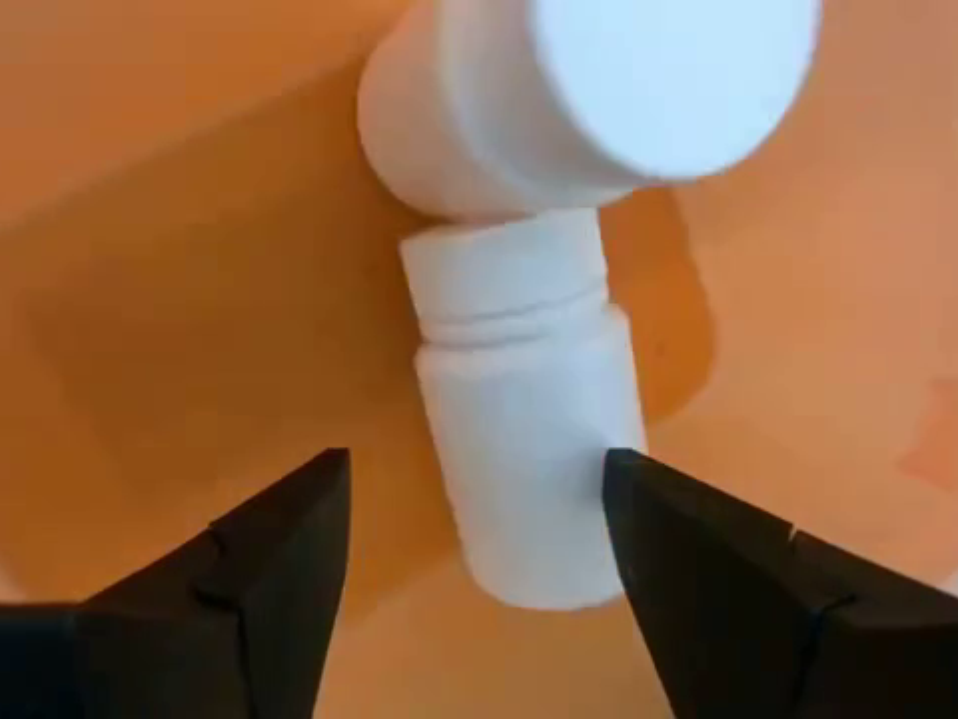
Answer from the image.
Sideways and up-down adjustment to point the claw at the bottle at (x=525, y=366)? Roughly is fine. Right: 1 centimetre / up: 2 centimetres
